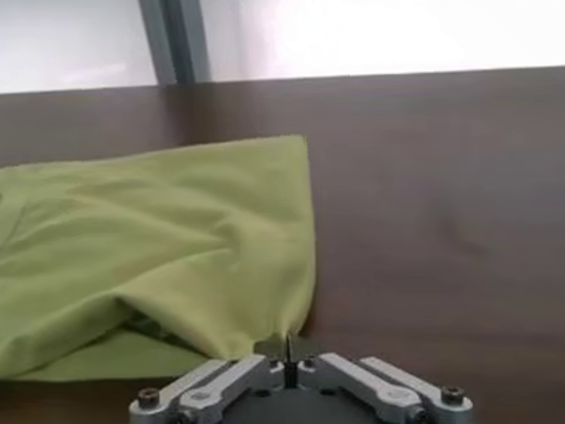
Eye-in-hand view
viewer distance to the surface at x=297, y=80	56.6 centimeters
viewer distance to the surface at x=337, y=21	71.1 centimeters
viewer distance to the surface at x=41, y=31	77.2 centimeters
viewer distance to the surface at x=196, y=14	73.9 centimeters
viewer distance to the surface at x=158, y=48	76.4 centimeters
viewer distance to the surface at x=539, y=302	24.6 centimeters
